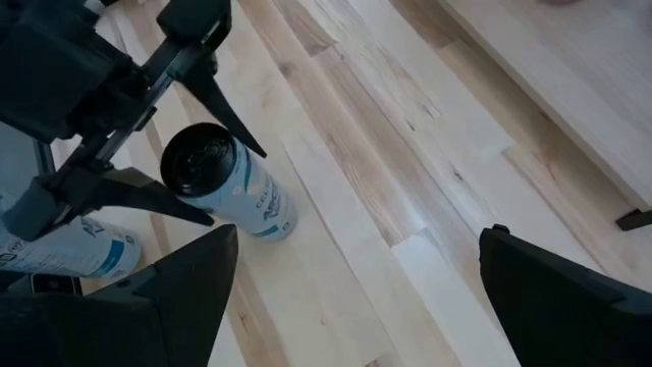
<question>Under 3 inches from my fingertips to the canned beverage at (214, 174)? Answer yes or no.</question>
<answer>no</answer>
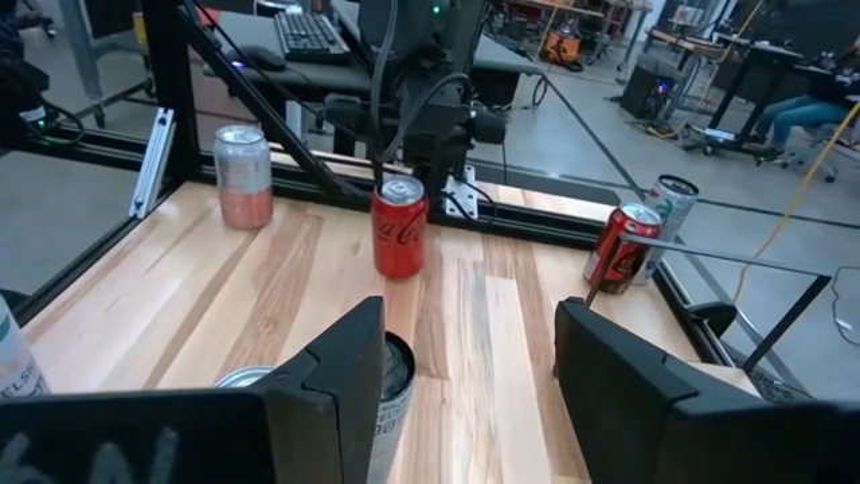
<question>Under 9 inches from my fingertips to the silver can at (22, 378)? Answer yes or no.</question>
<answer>no</answer>
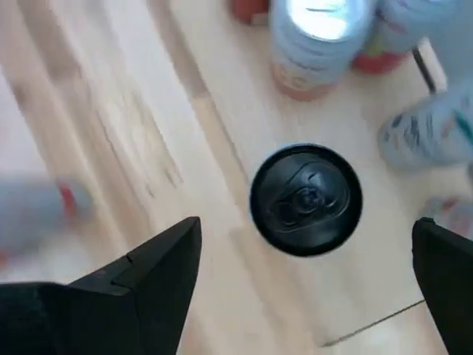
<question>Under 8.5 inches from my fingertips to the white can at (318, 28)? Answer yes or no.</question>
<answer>yes</answer>
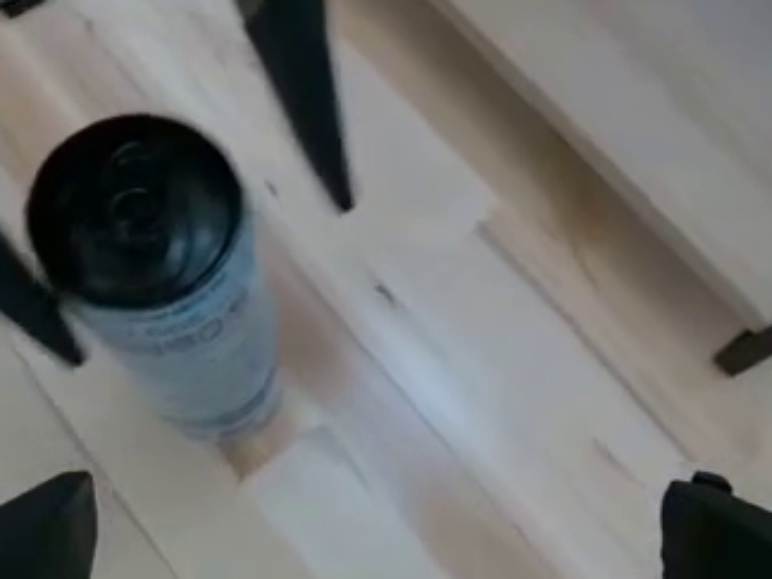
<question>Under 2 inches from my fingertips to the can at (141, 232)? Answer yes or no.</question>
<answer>no</answer>
